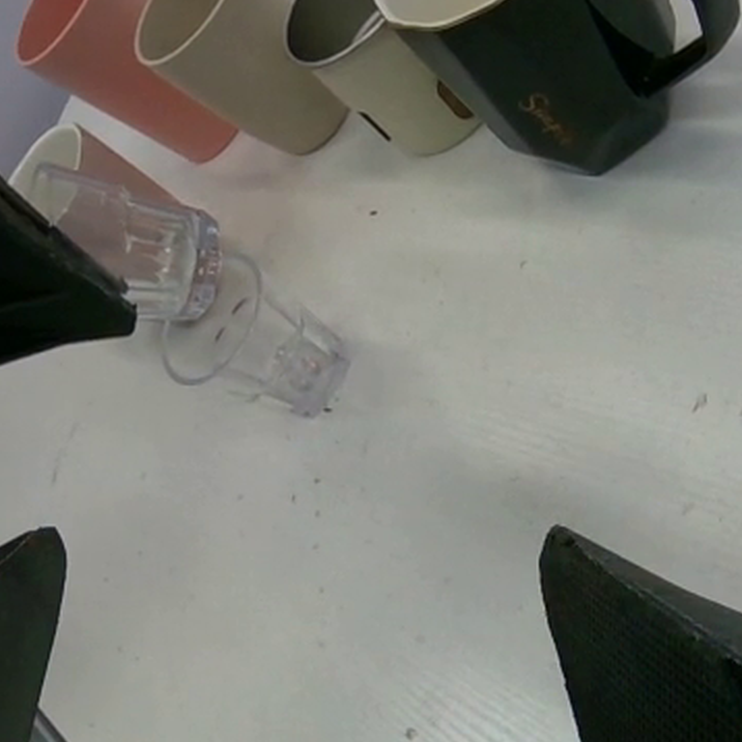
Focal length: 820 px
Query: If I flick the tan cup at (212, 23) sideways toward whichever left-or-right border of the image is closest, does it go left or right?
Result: left
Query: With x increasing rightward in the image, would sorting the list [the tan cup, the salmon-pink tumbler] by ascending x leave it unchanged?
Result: no
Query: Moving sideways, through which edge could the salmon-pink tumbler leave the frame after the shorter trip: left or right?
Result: left
